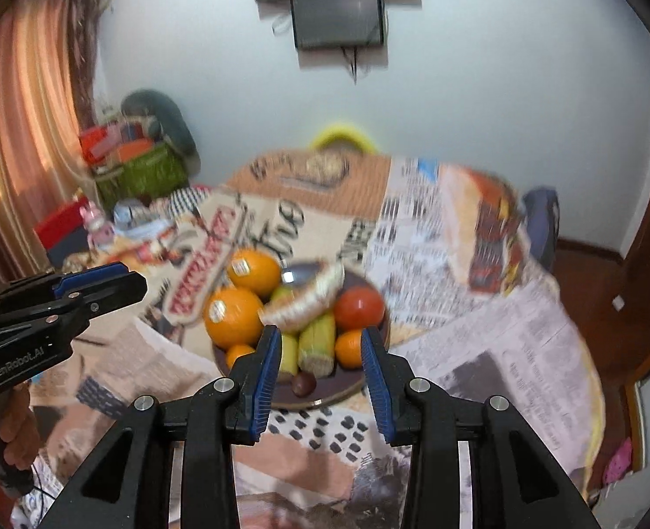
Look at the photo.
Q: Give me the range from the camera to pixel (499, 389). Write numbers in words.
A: Two hundred fifteen millimetres.
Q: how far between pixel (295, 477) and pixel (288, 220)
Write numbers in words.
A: Four hundred three millimetres.
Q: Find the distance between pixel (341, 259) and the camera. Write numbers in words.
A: Three hundred ninety-six millimetres.
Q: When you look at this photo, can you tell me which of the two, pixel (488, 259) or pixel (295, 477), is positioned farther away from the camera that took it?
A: Pixel (488, 259).
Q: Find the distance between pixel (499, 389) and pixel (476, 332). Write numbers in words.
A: Seventy-five millimetres.
